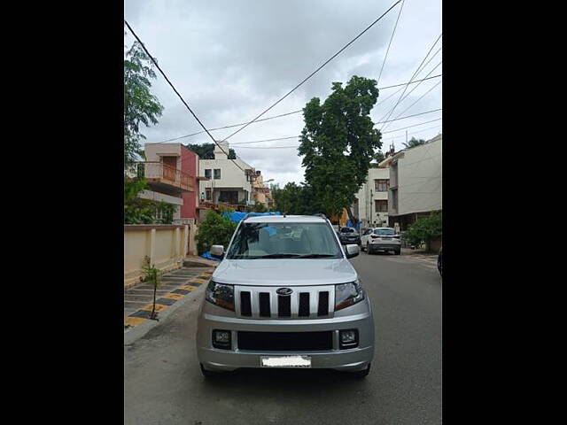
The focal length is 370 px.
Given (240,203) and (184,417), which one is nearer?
(184,417)

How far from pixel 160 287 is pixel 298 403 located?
6.74 m

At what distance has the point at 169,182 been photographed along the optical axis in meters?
23.9

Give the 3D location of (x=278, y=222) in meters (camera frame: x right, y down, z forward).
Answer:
(-0.06, 0.13, 4.73)

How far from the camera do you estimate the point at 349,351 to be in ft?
10.1

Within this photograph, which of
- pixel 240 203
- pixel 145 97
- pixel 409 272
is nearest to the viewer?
pixel 145 97

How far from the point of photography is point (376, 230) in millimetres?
21281

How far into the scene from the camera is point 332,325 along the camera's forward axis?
3.06 m

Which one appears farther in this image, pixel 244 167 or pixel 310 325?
pixel 244 167

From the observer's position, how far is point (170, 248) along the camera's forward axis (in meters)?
12.3

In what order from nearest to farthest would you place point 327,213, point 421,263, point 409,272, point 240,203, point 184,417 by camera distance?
point 184,417
point 409,272
point 421,263
point 327,213
point 240,203

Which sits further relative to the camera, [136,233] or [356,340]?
[136,233]

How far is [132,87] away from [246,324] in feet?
21.6

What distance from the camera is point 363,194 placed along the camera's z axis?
5288 centimetres

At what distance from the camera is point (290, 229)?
4.67 meters

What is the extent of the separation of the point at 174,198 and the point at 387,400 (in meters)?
23.5

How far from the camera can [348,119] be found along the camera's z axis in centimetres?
3195

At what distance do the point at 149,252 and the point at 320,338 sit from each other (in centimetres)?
811

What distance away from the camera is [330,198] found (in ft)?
101

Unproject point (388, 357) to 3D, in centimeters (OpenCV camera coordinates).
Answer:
(118, 162, 413)

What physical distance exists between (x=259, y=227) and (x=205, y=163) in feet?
147

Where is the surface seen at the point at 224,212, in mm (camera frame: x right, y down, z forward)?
(-2793, 21, 17484)

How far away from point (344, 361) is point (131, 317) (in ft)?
13.9
